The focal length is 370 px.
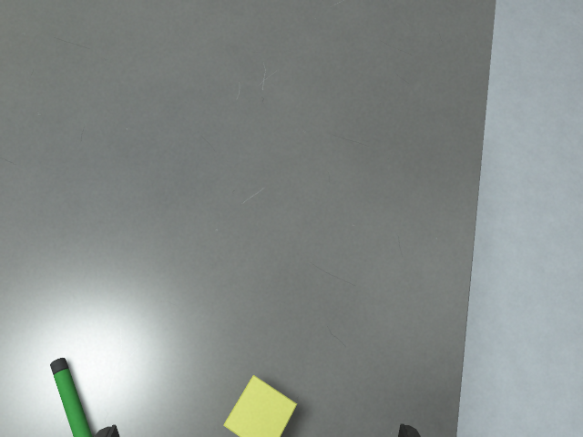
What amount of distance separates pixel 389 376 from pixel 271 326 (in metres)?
0.105

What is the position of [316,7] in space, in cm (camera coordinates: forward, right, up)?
(50.3, 3.4, 28.6)

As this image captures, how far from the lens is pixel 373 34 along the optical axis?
495 millimetres

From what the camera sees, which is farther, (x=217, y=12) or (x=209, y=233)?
(x=217, y=12)

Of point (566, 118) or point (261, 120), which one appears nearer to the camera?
point (261, 120)

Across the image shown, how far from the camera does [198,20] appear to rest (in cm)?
45.9

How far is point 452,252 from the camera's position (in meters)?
0.364

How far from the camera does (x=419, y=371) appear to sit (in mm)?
309

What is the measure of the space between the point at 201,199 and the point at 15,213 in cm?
15.7

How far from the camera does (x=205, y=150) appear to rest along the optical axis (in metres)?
0.377

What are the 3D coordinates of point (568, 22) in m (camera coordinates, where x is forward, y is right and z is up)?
(1.978, 1.482, 1.049)

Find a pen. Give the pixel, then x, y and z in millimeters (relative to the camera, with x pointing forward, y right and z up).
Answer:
(70,399), at (259, -154, -126)

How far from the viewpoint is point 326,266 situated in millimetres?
340

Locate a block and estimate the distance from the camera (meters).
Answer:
[260,411], 0.248 meters

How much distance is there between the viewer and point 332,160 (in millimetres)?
393

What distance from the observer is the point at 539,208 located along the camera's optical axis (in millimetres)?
1393

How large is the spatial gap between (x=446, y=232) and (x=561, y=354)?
1.114 metres

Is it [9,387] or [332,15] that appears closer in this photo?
[9,387]

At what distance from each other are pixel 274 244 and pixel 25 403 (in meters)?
0.219
